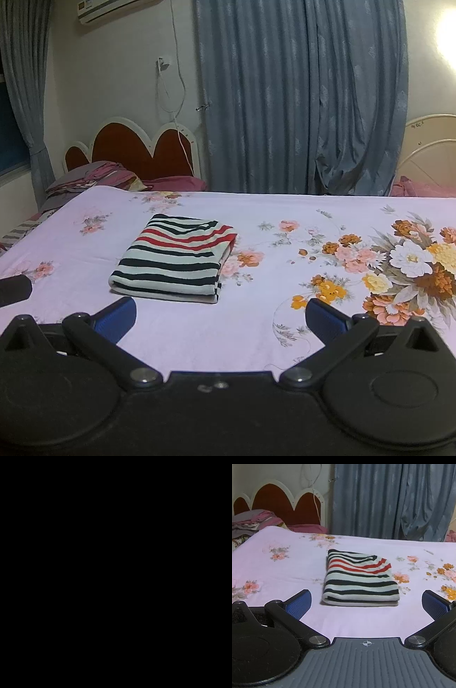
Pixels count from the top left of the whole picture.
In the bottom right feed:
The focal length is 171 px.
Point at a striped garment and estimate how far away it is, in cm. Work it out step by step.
Location: (359, 581)
Edges: (325, 576), (397, 586)
Apparent size = √((397 − 325)² + (586 − 576)²) = 73 px
True size ≈ 21.9 cm
Distance = focal length × true size ÷ apparent size = 171 × 21.9 ÷ 73 = 51.3 cm
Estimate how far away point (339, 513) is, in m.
1.885
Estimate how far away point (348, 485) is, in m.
1.771
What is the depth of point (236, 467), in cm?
162.5
